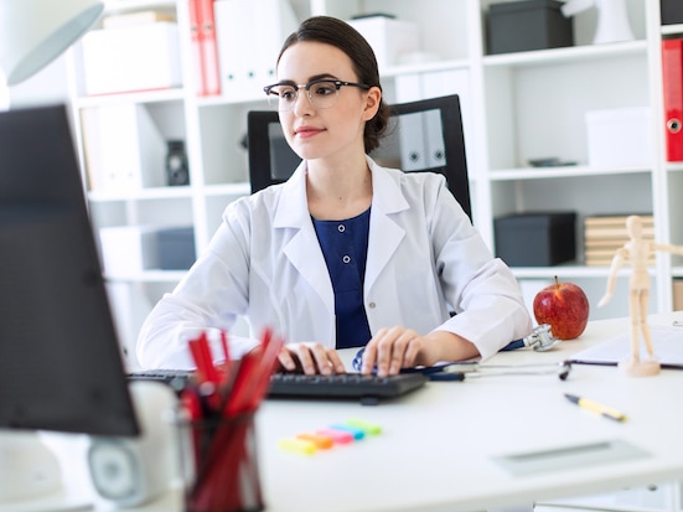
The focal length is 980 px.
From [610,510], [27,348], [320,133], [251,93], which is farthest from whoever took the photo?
[251,93]

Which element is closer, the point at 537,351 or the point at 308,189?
the point at 537,351

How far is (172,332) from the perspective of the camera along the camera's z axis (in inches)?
67.3

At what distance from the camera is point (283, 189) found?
2.12m

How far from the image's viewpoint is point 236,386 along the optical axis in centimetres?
93

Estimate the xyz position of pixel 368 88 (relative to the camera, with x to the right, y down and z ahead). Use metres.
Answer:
(0.06, -0.36, 2.12)

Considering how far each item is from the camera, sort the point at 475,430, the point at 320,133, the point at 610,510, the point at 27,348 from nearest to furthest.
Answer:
the point at 27,348
the point at 475,430
the point at 320,133
the point at 610,510

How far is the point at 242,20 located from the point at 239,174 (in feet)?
2.24

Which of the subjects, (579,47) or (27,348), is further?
(579,47)

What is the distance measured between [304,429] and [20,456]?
0.35 m

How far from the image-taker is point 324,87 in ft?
6.62

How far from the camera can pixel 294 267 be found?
2.02m

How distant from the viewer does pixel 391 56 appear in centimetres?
349

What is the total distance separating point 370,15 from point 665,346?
221 cm

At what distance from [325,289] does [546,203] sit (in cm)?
183

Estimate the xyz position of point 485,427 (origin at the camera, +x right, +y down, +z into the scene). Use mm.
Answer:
(179, 213, 1212)

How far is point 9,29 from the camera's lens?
1811mm

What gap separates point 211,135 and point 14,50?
2.11 meters

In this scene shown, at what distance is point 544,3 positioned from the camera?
322 cm

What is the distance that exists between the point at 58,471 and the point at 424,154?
136 cm

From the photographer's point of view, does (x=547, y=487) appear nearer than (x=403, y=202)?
Yes

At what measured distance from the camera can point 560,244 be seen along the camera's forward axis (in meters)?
3.38

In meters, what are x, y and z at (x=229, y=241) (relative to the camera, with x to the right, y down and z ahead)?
(-0.23, -0.03, 2.01)
